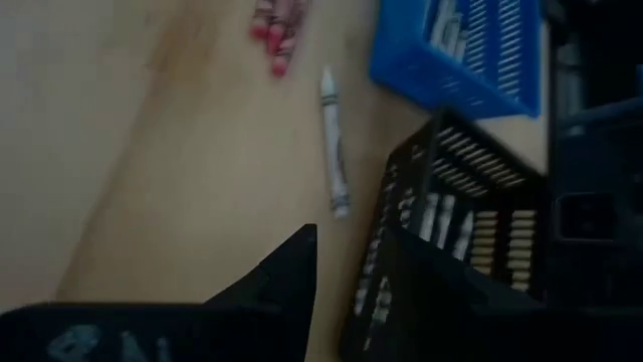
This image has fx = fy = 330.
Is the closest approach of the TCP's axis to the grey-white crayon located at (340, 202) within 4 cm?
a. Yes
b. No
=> a.
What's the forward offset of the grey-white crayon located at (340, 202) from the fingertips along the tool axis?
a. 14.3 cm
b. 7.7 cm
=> b.
